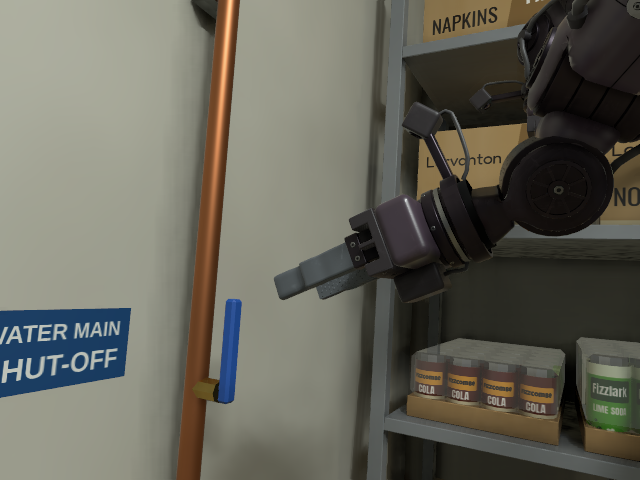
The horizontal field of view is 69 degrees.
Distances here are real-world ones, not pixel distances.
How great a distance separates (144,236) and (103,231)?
0.166 ft

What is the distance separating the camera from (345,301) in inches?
37.95

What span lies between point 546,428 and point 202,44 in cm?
82.1

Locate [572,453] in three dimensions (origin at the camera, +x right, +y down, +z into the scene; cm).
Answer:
(41.7, 35.2, 77.1)

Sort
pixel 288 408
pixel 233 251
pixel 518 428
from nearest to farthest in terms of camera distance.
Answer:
1. pixel 233 251
2. pixel 288 408
3. pixel 518 428

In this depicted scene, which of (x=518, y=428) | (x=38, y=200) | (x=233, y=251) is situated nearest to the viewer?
(x=38, y=200)

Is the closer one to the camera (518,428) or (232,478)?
(232,478)

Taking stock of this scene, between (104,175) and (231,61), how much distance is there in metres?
0.201

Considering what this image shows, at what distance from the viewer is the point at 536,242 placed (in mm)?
880

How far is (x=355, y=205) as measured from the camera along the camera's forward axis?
3.290ft

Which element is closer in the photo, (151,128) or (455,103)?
(151,128)

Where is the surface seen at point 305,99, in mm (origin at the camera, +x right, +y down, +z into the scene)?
(-25, -243, 807)

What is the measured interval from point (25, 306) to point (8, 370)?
0.052 meters

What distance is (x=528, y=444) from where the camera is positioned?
80.3 cm

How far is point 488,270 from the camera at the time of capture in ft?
4.238

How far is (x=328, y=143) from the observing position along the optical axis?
34.90 inches

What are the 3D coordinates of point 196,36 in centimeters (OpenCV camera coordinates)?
(-15.1, -24.8, 57.0)

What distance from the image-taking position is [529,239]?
2.759 feet

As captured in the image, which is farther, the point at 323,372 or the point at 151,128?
the point at 323,372

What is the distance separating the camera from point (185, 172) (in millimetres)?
556

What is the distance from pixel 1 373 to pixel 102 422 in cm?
11.8

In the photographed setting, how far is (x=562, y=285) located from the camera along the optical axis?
1204 millimetres

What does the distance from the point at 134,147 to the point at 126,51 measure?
9.7 centimetres
